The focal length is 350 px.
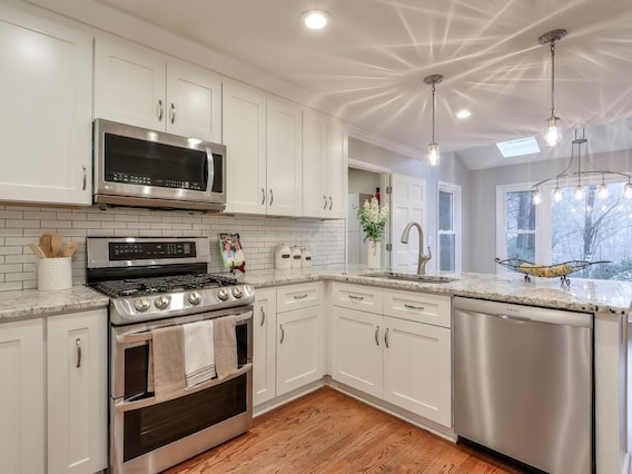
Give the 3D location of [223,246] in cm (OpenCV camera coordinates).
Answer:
(-71, 7, 267)

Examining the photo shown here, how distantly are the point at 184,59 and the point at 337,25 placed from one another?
39.1 inches

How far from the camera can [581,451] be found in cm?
162

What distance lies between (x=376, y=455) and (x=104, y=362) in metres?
1.53

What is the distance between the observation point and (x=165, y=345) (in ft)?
5.62

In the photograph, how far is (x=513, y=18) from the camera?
6.21 feet

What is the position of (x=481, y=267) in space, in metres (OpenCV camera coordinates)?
(2.97, 0.55, 6.36)

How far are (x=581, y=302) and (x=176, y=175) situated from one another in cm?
224

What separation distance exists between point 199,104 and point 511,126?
316 cm

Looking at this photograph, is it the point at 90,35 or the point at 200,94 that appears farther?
the point at 200,94

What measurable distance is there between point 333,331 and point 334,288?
330 millimetres

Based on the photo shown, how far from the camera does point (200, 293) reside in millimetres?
1882

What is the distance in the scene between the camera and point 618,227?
17.2 feet

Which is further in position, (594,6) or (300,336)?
(300,336)

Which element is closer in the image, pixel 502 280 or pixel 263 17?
pixel 263 17

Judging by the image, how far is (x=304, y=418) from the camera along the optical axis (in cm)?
235

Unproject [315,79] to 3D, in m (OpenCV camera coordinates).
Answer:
(-0.01, -1.19, 2.64)

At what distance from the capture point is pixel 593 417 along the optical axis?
1.60 meters

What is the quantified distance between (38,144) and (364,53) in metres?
1.92

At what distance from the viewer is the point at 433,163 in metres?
2.55

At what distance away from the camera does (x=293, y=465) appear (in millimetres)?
1872
